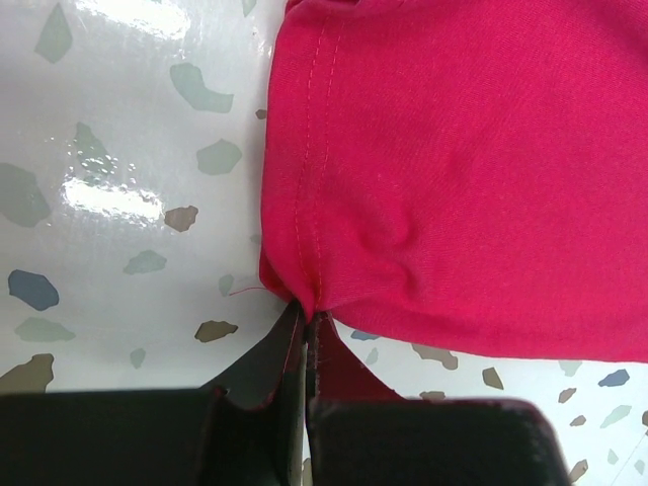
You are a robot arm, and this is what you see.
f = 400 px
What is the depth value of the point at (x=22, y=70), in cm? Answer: Roughly 11 cm.
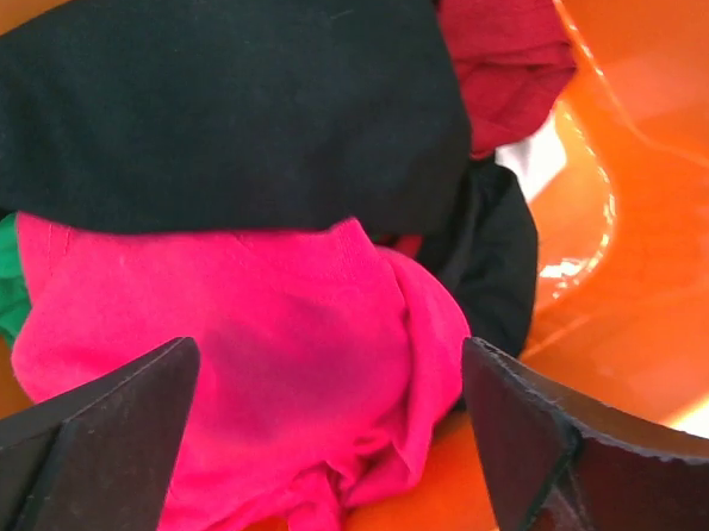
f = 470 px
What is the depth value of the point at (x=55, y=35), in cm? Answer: Roughly 16 cm.
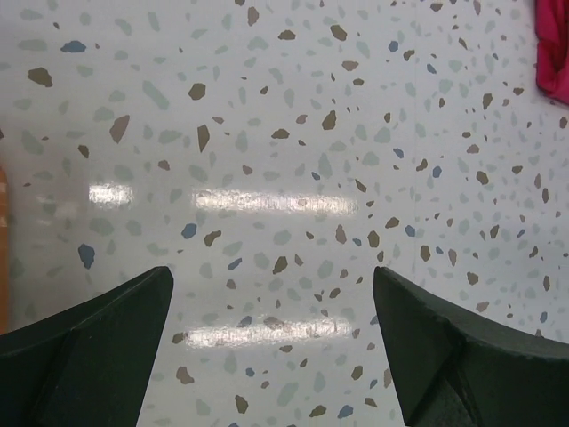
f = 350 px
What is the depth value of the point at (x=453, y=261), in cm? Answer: Roughly 42 cm.
